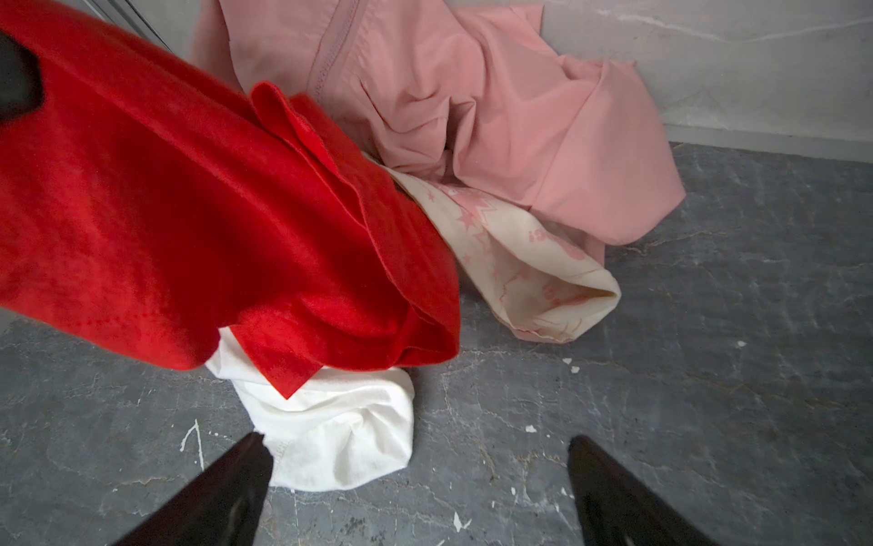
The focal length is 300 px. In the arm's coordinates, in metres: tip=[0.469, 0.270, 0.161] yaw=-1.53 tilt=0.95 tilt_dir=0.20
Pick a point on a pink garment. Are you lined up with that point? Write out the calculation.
Pink garment: pixel (450, 92)
Spot straight below the gripper: (459, 439)
Offset right in the picture ≈ 0.017 m (measured in the arm's xy plane; from this camera angle, the point appears left of the landing spot)
Offset up in the picture ≈ 0.224 m
Picture right, in the arm's axes = (cos(yaw), sin(yaw)) = (cos(-1.53), sin(-1.53)) = (0.041, -0.999)
Picture up, in the arm's axes = (-sin(yaw), cos(yaw)) = (0.999, 0.041)
Move = offset right × picture right + offset up × picture up = 0.017 × (0.041, -0.999) + 0.224 × (0.999, 0.041) = (0.224, -0.008) m
Target = tip + move = (0.469, 0.270) + (0.224, -0.008) = (0.693, 0.262) m
Distance to move = √(0.224² + (-0.008)²) = 0.224 m
Lined up (within 0.02 m)? 0.224 ≥ 0.02, so no
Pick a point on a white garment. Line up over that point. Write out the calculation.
White garment: pixel (338, 433)
Spot straight below the gripper: (459, 439)
Offset right in the picture ≈ -0.090 m
Offset up in the picture ≈ 0.005 m
Picture right, in the arm's axes = (cos(yaw), sin(yaw)) = (cos(-1.53), sin(-1.53)) = (0.041, -0.999)
Picture up, in the arm's axes = (-sin(yaw), cos(yaw)) = (0.999, 0.041)
Move = offset right × picture right + offset up × picture up = -0.090 × (0.041, -0.999) + 0.005 × (0.999, 0.041) = (0.001, 0.090) m
Target = tip + move = (0.469, 0.270) + (0.001, 0.090) = (0.470, 0.360) m
Distance to move = √(0.001² + 0.090²) = 0.090 m
Lined up before the move (within 0.02 m)? 0.090 ≥ 0.02, so no
